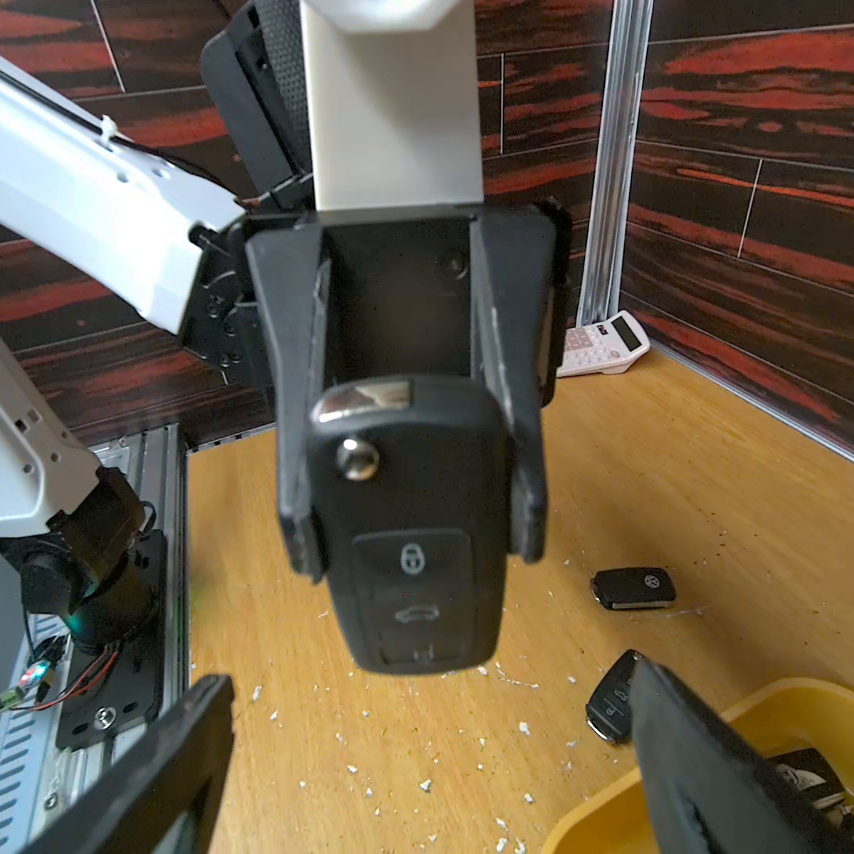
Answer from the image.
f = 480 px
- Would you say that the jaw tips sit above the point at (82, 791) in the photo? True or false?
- True
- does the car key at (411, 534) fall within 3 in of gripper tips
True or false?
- True
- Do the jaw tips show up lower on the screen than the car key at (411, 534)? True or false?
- True
